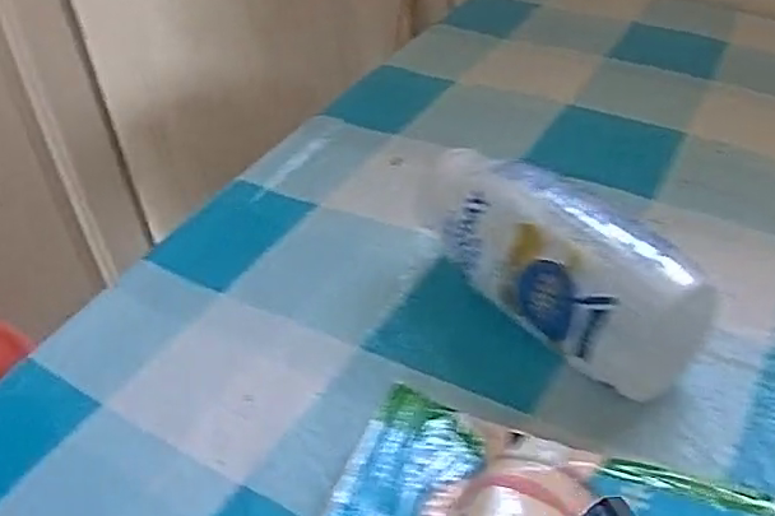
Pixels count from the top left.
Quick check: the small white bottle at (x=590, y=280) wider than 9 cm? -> no
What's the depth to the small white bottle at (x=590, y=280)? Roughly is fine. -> Around 19 cm.
